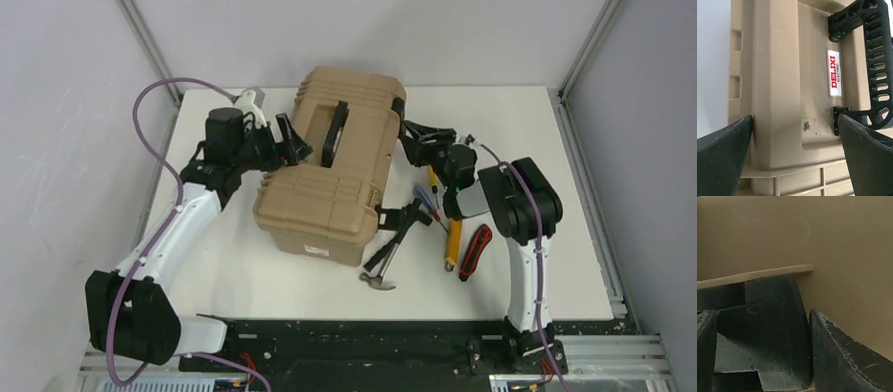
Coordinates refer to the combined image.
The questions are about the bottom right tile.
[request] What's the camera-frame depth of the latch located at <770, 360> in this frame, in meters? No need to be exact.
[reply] Somewhere near 0.14 meters.
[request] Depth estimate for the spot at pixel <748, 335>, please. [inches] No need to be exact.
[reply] I'd say 6 inches.
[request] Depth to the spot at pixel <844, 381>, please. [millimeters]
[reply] I'd say 85 millimeters.
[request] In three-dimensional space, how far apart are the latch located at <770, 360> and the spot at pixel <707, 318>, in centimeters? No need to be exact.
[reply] Roughly 3 centimeters.
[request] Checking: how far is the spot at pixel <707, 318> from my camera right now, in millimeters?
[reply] 129 millimeters, roughly.
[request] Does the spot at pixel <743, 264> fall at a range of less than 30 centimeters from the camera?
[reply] Yes.
